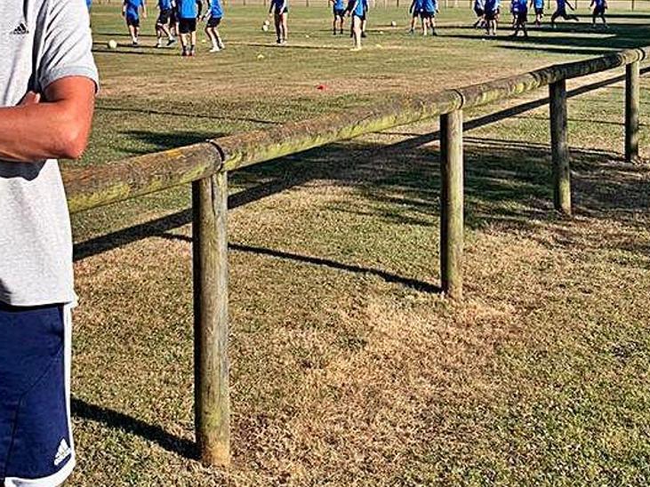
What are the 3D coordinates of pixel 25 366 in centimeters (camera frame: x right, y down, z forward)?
(-62, 25, 250)

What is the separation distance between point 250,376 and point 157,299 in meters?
1.31

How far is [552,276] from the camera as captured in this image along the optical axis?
643 cm

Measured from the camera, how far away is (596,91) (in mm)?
16969

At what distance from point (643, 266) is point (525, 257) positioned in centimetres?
65

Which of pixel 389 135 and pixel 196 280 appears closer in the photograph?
pixel 196 280

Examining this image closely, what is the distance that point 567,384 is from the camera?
15.6 feet

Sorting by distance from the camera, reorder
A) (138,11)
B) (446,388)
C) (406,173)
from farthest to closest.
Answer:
1. (138,11)
2. (406,173)
3. (446,388)

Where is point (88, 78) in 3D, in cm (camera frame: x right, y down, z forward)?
(-47, -33, 243)

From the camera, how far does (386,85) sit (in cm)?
1849

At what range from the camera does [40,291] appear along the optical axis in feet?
8.01

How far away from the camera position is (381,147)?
1112cm

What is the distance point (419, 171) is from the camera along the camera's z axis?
9.81m

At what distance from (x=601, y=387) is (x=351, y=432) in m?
1.04

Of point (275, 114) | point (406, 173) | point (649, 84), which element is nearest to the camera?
point (406, 173)

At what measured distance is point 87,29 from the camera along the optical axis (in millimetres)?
2503

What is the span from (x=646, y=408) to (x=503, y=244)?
2772 millimetres

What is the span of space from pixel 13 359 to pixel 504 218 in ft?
18.8

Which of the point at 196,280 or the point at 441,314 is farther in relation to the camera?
the point at 441,314

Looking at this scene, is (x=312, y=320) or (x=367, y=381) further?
(x=312, y=320)

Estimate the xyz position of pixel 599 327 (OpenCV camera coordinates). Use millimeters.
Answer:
(1235, 378, 5505)

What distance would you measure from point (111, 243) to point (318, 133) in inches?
108

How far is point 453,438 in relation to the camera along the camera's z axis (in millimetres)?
4244
